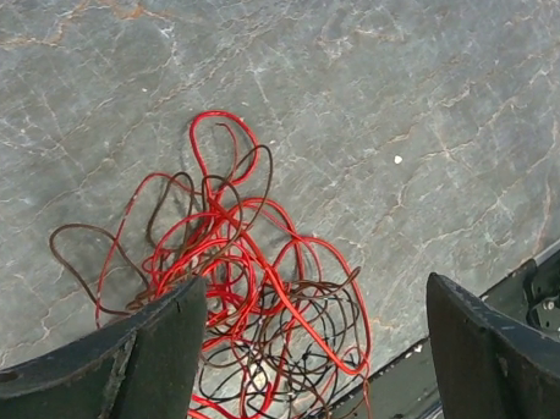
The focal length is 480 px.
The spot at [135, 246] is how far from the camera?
about 29.0cm
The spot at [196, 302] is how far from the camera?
about 13.6cm
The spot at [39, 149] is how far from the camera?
about 26.9cm
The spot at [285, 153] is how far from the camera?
about 33.6cm
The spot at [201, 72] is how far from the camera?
about 30.9cm
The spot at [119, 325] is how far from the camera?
about 10.5cm
